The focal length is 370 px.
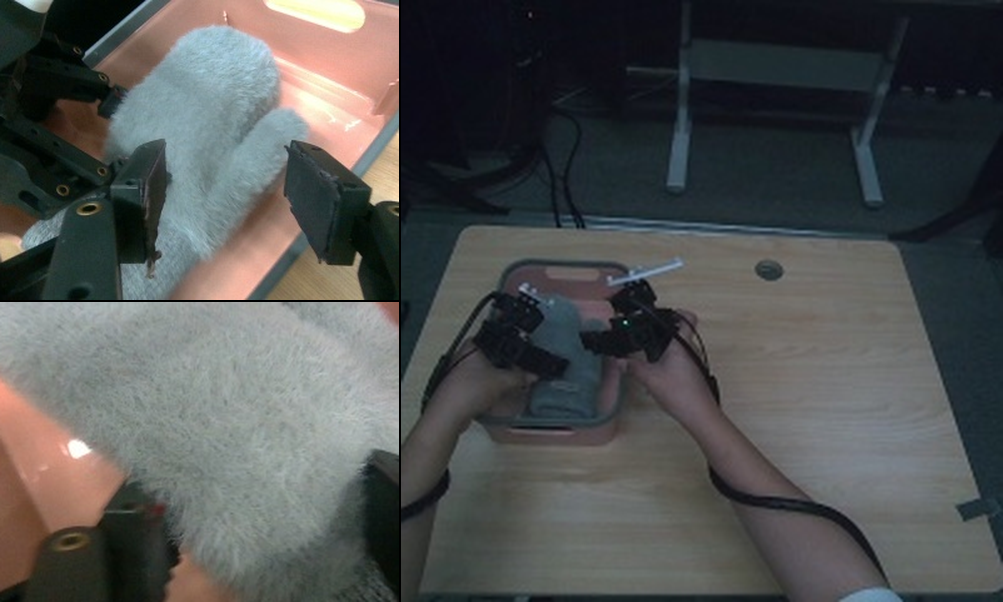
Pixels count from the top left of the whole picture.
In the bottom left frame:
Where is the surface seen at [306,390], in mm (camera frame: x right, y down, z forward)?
(28, -16, 93)

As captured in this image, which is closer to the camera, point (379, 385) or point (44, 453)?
point (379, 385)

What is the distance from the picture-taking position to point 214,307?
0.315 ft

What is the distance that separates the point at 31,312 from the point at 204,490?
5.6cm

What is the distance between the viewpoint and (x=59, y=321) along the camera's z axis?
0.09m

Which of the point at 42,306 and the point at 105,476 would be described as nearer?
the point at 42,306

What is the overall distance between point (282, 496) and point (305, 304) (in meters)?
0.06

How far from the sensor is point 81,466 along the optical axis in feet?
0.55

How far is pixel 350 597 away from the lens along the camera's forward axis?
8.3 centimetres

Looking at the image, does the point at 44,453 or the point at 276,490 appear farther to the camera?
the point at 44,453

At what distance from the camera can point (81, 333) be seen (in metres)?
0.09

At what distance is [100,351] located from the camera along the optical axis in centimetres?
8.8

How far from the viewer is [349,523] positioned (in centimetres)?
8.7

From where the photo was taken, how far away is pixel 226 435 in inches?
3.46

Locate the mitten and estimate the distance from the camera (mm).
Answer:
(217, 405), 90 mm

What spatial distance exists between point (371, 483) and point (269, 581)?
3.5 centimetres

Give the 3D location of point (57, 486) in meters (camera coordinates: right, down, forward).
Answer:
(-0.061, 0.015, 0.165)
